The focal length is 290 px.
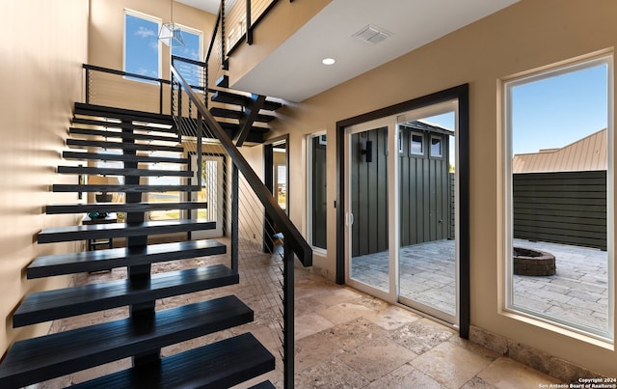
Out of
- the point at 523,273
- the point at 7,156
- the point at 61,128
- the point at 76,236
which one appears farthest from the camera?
the point at 61,128

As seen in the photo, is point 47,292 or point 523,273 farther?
point 523,273

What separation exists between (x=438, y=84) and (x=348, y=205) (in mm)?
1851

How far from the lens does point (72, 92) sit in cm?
405

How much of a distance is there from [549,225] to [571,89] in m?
1.07

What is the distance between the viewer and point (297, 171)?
16.4 feet

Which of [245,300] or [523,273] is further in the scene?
[245,300]

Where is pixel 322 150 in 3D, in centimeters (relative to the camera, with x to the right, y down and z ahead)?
(24, -77, 496)

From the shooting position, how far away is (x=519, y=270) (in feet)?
8.05

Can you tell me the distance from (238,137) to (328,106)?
178cm

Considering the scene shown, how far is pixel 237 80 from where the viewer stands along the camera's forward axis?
3.84 m

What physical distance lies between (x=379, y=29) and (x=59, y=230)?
3100 millimetres

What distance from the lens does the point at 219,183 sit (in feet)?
24.7

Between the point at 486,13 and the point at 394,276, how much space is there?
8.93 feet

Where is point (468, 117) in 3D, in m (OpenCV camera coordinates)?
(1.45, -0.70, 2.60)

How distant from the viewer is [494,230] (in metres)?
2.44

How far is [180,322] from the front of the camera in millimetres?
1669

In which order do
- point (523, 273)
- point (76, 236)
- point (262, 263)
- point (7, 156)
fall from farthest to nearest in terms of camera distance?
point (262, 263) > point (523, 273) > point (76, 236) > point (7, 156)

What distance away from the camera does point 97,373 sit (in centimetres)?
211

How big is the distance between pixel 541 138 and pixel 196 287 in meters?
2.90

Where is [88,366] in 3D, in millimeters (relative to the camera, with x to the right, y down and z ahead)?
(-1053, 820, 1368)

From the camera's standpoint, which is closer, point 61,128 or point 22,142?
point 22,142

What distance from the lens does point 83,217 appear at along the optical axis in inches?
197
